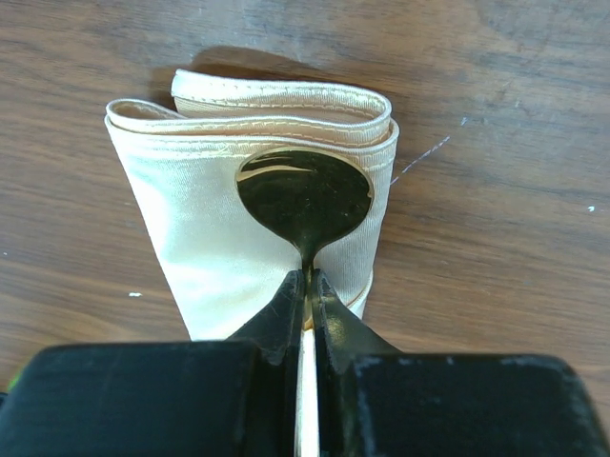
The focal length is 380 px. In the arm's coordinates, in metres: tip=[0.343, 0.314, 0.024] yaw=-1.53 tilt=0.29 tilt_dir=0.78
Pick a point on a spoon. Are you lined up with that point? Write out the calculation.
Spoon: at (310, 195)
Going straight down, the gripper lands at: (314, 260)
Gap right in the image ≈ 0.003 m
Gap up in the image ≈ 0.046 m
Image right, in the arm's axes = (cos(yaw), sin(yaw)) = (cos(-1.53), sin(-1.53)) = (0.041, -0.999)
Image up, in the arm's axes = (-sin(yaw), cos(yaw)) = (0.999, 0.041)
Move = gap right × image right + gap up × image up = 0.003 × (0.041, -0.999) + 0.046 × (0.999, 0.041) = (0.046, -0.001) m
Goal = tip + move = (0.343, 0.314) + (0.046, -0.001) = (0.389, 0.313) m
Length of the move = √(0.046² + (-0.001)²) = 0.046 m
Lined up (within 0.02 m)? 0.046 ≥ 0.02, so no
